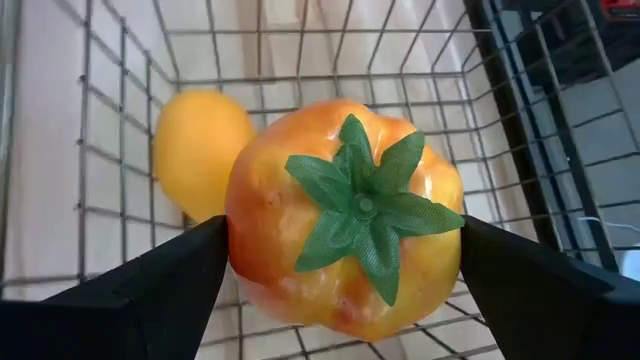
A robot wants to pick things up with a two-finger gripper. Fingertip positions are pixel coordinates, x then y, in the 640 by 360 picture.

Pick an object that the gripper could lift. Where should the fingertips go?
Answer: [[38, 193], [129, 156]]

